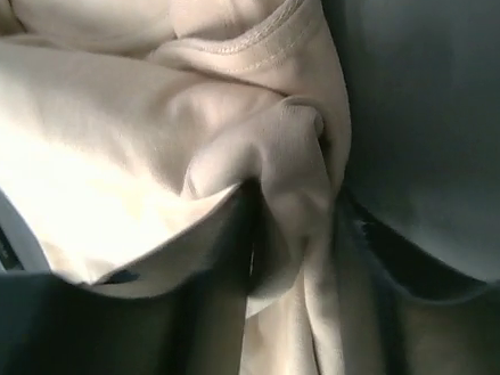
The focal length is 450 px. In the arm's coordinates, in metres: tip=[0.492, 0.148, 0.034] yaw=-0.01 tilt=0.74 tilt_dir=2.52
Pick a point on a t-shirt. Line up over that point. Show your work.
T-shirt: at (111, 136)
Where the gripper would land: (313, 172)
Error right in the picture ≈ -0.066 m
Error up in the picture ≈ 0.008 m
Picture right, in the arm's axes = (cos(yaw), sin(yaw)) = (cos(-0.01), sin(-0.01)) = (1.000, -0.010)
Picture up, in the arm's axes = (-sin(yaw), cos(yaw)) = (0.010, 1.000)
Move = error right × picture right + error up × picture up = -0.066 × (1.000, -0.010) + 0.008 × (0.010, 1.000) = (-0.066, 0.009) m
New position = tip + move = (0.492, 0.148) + (-0.066, 0.009) = (0.426, 0.157) m
Length of the move = √((-0.066)² + 0.009²) = 0.067 m
Lined up before moving (within 0.02 m)? 0.067 ≥ 0.02, so no
